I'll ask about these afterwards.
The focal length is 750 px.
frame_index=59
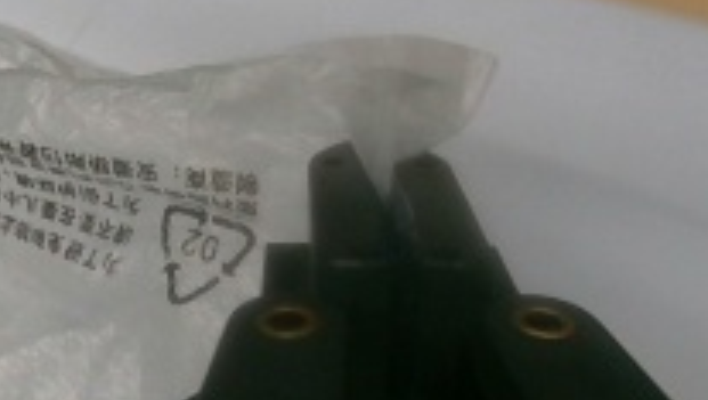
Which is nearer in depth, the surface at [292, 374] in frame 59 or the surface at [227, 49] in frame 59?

The surface at [292, 374] in frame 59.

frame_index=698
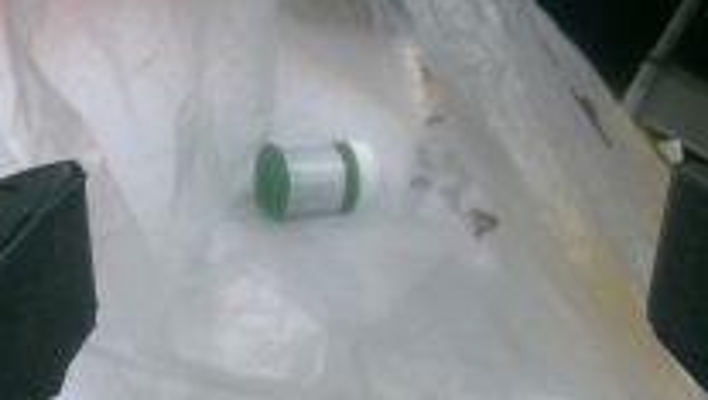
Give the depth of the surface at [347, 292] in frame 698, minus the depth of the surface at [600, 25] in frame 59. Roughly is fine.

175 mm.

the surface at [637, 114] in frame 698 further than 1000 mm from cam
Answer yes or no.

Yes.

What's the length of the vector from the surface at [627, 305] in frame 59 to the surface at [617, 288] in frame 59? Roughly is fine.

~4 mm.

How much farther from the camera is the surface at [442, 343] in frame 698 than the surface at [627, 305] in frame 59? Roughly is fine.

198 mm.

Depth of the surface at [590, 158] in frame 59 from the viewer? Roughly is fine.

~159 mm.

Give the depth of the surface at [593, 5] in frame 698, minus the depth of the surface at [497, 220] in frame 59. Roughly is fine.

1564 mm.

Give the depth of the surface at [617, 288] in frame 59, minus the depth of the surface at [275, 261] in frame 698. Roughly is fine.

-206 mm.

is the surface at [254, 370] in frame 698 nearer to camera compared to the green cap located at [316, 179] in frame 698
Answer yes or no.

Yes.

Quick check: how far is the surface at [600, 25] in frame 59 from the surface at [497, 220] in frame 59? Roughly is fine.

~57 mm.

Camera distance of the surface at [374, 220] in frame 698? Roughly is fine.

~392 mm.

